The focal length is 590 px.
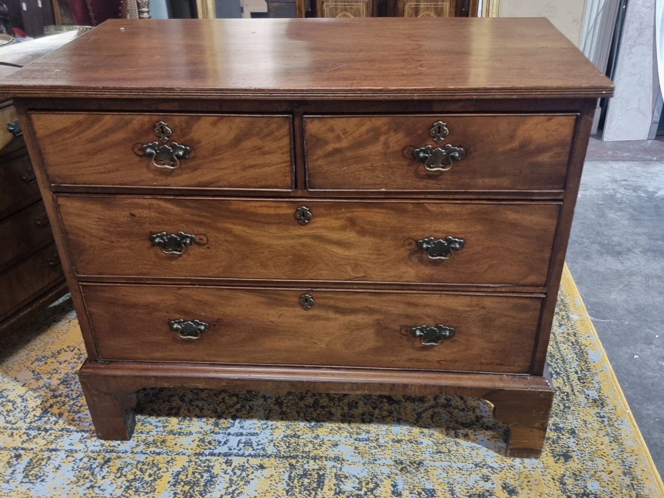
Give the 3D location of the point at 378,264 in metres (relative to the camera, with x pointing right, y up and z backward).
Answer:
(0.10, -0.03, -1.31)

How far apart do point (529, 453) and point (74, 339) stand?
142cm

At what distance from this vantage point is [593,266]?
225cm

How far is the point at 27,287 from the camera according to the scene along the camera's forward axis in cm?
182

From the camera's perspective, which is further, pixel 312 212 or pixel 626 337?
pixel 626 337

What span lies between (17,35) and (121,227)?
5.98ft

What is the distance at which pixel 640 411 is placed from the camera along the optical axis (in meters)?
1.61

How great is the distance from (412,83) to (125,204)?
0.65 m

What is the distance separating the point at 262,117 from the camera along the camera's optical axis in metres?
1.16

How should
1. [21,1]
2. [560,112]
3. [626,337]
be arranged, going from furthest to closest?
[21,1] > [626,337] > [560,112]

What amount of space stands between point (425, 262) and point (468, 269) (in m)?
0.10

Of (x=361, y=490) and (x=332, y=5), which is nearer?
(x=361, y=490)

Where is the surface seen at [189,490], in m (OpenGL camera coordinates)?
(-0.34, -0.58, -1.41)

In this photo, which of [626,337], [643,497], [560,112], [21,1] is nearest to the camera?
[560,112]

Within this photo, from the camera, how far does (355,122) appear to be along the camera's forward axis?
1152 mm

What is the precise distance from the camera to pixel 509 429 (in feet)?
4.81

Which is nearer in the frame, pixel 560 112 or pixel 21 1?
pixel 560 112

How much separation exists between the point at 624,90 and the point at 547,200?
2377 millimetres

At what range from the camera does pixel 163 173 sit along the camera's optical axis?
1.23 meters

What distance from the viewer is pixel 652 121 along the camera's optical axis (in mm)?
3264

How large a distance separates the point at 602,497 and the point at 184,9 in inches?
120

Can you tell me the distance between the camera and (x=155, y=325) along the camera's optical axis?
142 cm

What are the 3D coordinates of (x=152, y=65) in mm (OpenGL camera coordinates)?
(-384, 392, -1266)
